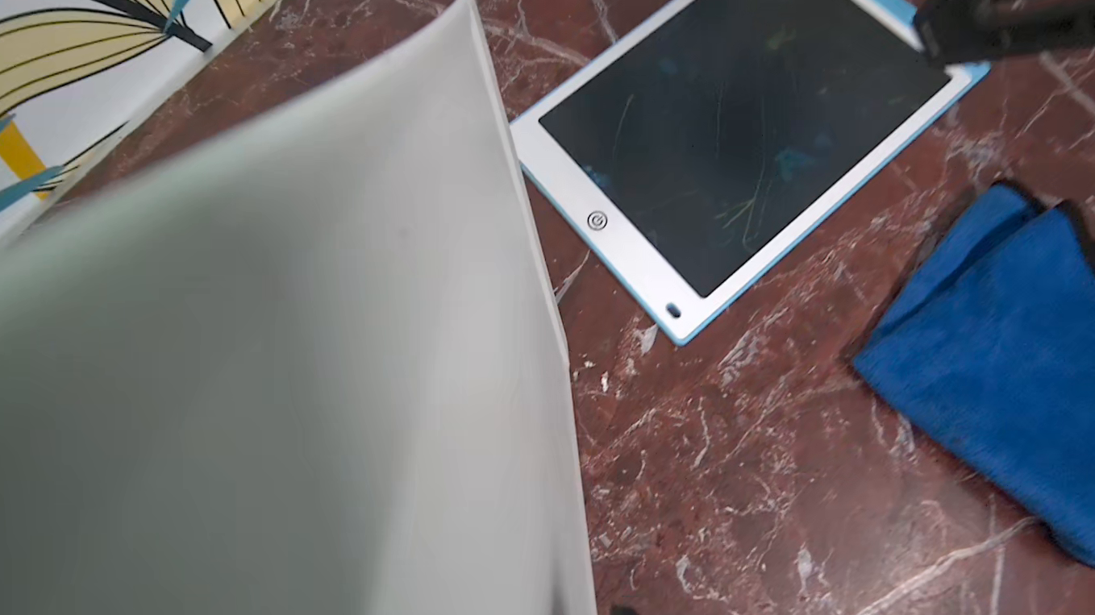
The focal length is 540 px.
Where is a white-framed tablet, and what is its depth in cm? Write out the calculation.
Pixel: (773, 39)
Edges: (657, 11), (834, 208)
Span in the image = √((834 - 657)² + (208 - 11)²) = 265 px
Real span ≈ 18.9 cm
Depth = focal length × real span / span in the image = 540 × 18.9 / 265 = 38.5 cm
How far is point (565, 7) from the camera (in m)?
0.417
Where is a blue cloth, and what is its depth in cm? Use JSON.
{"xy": [1026, 351], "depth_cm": 29.4}
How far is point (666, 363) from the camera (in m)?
0.326
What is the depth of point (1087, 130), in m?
0.355
